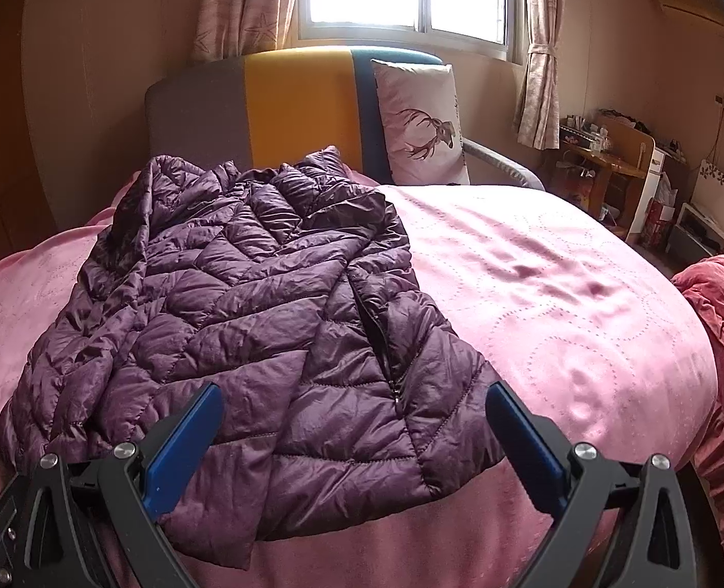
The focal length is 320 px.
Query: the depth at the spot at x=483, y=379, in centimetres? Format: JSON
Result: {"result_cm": 17.7}
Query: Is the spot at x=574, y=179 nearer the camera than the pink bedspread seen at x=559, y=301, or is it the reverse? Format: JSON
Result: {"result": "pink bedspread seen at x=559, y=301"}
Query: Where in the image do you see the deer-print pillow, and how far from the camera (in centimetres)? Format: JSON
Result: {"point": [421, 122], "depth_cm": 96.5}
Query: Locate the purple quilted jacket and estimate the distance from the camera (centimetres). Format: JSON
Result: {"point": [251, 312], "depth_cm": 21.4}
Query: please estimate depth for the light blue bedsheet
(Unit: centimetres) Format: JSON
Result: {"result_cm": null}
